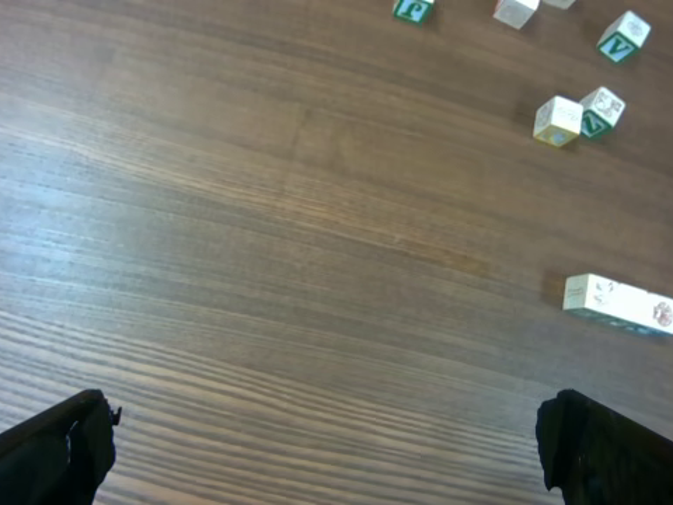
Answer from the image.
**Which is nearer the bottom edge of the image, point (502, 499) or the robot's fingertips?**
point (502, 499)

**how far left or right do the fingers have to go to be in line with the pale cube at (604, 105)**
right by 251 mm

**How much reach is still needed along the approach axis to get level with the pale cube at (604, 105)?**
368 mm

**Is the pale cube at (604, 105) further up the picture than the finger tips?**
yes

